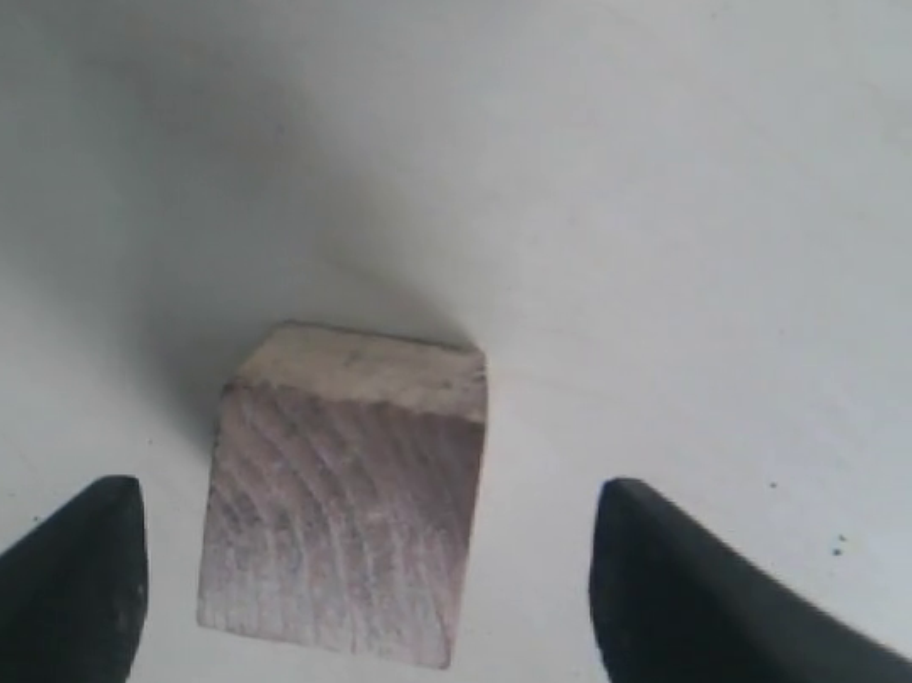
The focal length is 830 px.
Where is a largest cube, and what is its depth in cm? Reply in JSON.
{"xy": [348, 448], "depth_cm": 11.9}
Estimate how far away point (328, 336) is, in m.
0.15
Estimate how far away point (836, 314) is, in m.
0.15
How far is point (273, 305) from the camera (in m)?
0.16
